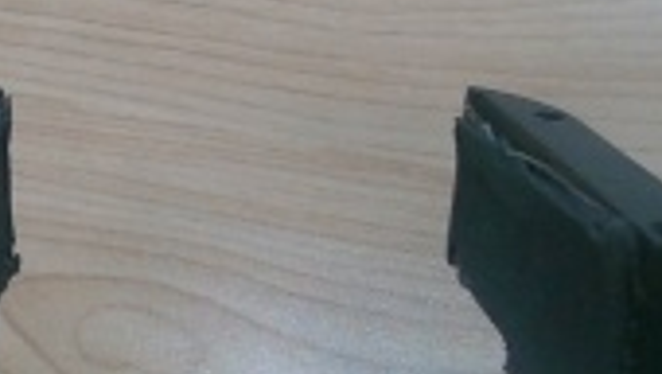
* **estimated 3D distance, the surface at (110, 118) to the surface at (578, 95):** 93 millimetres
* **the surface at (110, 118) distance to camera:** 180 millimetres
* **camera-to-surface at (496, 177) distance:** 94 millimetres
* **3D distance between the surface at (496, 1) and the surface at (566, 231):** 108 millimetres
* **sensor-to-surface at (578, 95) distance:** 164 millimetres
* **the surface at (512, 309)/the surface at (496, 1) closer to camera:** The surface at (512, 309)
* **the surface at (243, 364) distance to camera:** 142 millimetres
